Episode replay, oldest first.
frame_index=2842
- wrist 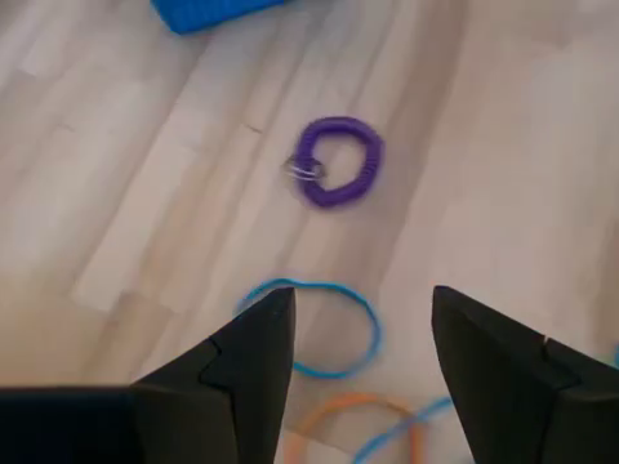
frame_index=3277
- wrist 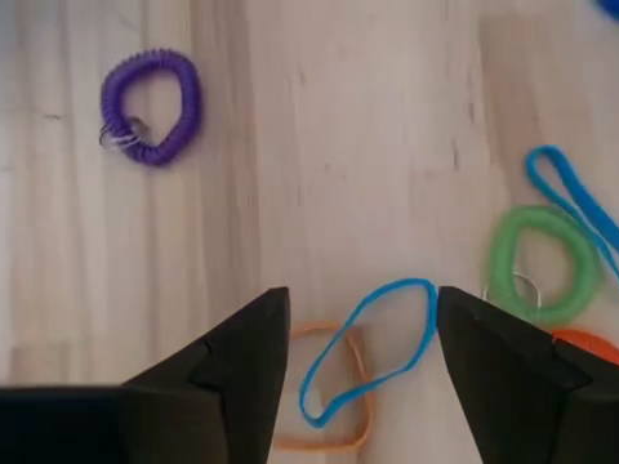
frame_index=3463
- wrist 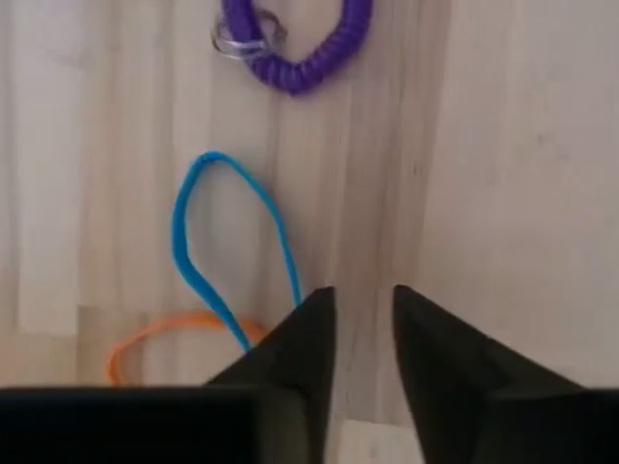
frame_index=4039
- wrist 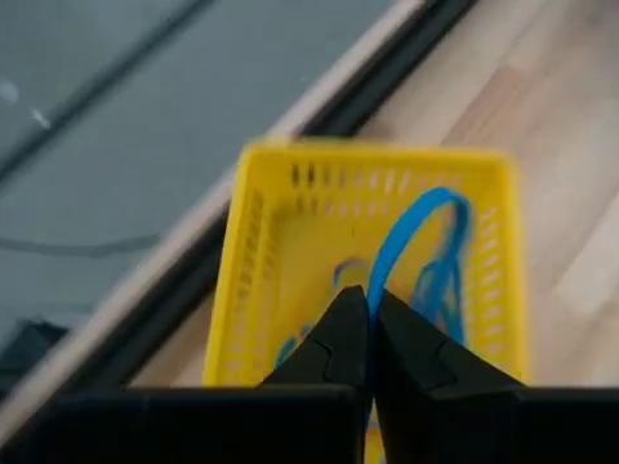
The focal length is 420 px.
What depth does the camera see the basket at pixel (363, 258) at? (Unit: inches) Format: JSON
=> {"result_in": 8.4}
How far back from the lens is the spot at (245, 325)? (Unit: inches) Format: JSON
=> {"result_in": 7.0}
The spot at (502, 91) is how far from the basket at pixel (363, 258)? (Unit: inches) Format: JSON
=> {"result_in": 5.2}
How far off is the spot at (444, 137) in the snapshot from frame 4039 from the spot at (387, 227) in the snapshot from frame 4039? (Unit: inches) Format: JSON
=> {"result_in": 2.6}
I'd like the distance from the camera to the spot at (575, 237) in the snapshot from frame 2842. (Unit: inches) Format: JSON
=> {"result_in": 8.7}
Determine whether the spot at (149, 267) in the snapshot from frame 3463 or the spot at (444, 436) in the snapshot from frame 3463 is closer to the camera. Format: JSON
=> {"result": "spot at (444, 436) in the snapshot from frame 3463"}
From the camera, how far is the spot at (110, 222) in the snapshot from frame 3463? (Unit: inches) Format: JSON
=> {"result_in": 5.7}
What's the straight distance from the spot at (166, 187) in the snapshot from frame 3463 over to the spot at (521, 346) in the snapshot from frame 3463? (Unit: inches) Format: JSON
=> {"result_in": 5.0}
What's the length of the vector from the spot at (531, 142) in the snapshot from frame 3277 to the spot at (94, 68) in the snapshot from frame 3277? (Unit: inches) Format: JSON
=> {"result_in": 8.2}
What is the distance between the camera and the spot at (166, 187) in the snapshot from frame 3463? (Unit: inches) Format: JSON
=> {"result_in": 5.6}
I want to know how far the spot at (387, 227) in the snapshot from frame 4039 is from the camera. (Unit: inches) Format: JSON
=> {"result_in": 8.5}
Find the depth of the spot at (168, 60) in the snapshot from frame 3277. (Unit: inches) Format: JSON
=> {"result_in": 7.7}
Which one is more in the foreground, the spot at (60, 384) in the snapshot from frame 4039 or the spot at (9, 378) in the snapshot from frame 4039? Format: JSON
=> {"result": "spot at (60, 384) in the snapshot from frame 4039"}
